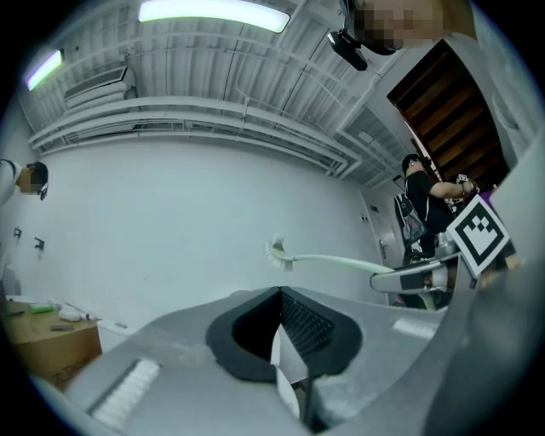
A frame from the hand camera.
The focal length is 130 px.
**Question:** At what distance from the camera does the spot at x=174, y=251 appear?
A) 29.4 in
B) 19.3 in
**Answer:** A) 29.4 in

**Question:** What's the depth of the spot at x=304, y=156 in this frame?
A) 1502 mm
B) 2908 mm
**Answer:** A) 1502 mm

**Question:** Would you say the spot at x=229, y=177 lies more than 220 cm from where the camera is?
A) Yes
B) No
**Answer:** B) No

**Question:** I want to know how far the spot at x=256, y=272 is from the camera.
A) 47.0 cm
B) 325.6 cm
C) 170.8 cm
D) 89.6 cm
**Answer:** D) 89.6 cm

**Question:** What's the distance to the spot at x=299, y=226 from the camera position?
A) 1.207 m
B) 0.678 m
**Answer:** A) 1.207 m

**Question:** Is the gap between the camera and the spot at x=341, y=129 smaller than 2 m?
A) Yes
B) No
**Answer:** A) Yes

